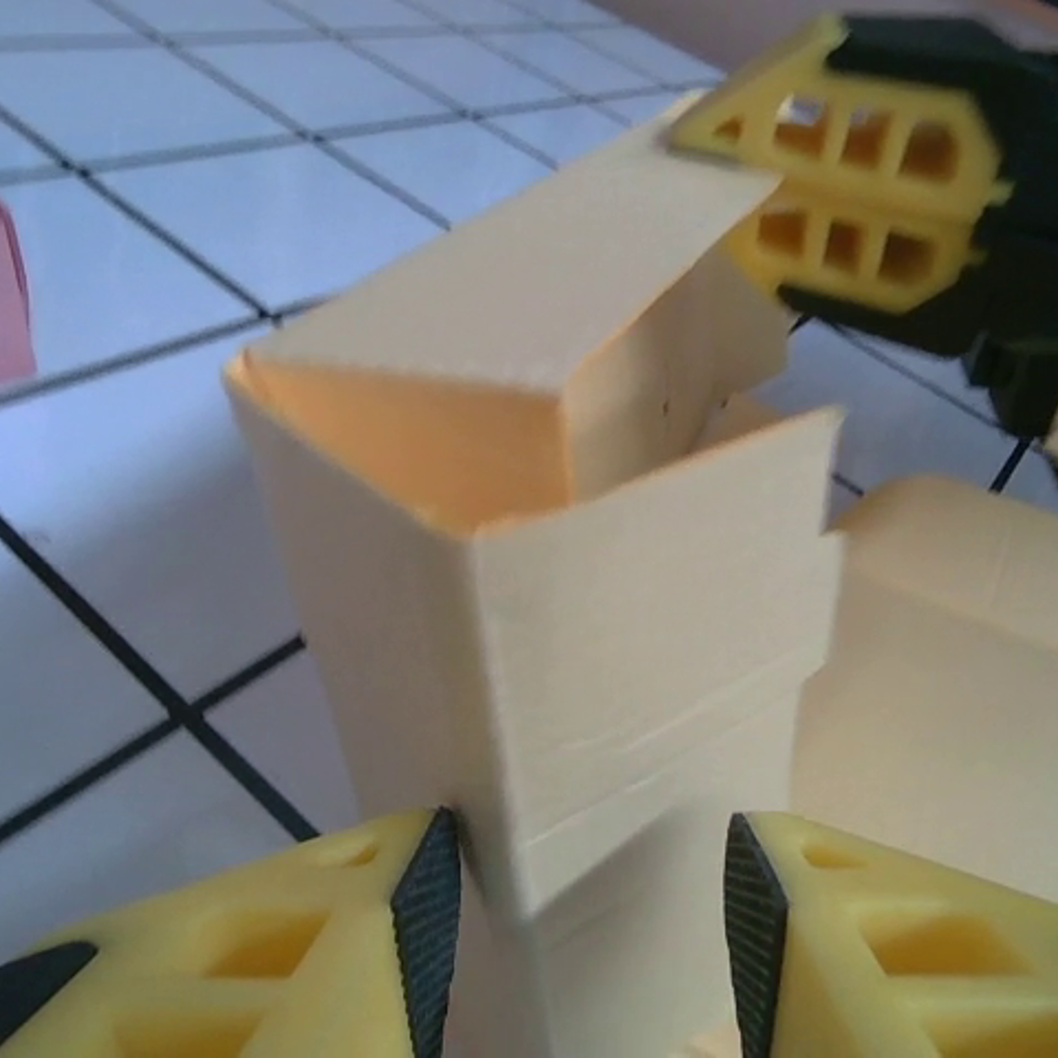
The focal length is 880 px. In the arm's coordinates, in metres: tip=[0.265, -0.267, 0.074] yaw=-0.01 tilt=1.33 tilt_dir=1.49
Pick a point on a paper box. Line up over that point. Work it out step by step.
Paper box: pixel (585, 598)
Spot straight below the gripper: (593, 851)
Offset right in the picture: about -0.010 m
Offset up in the picture: about 0.004 m
Picture right, in the arm's axes = (cos(yaw), sin(yaw)) = (cos(-0.01), sin(-0.01)) = (1.000, -0.010)
Picture up, in the arm's axes = (-sin(yaw), cos(yaw)) = (0.010, 1.000)
Move = offset right * picture right + offset up * picture up = -0.010 * (1.000, -0.010) + 0.004 * (0.010, 1.000) = (-0.010, 0.004) m
New position = tip + move = (0.265, -0.267) + (-0.010, 0.004) = (0.255, -0.263) m
Length of the move = sqrt((-0.010)^2 + 0.004^2) = 0.011 m
Lined up to begin with (within 0.02 m)? 0.011 < 0.02, so yes
